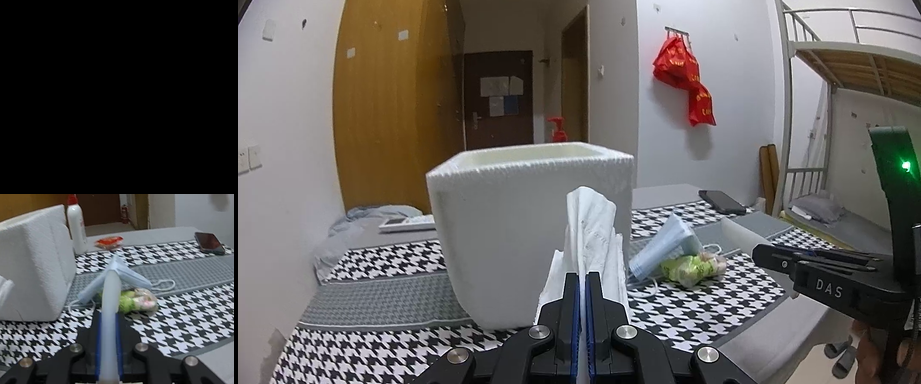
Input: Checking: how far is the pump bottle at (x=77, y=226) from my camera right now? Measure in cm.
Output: 41.3 centimetres
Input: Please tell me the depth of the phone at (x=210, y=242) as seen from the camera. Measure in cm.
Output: 43.1 centimetres
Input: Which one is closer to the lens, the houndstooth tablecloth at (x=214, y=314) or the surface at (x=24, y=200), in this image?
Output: the houndstooth tablecloth at (x=214, y=314)
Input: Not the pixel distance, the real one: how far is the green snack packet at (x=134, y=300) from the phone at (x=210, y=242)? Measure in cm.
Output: 36.5 centimetres
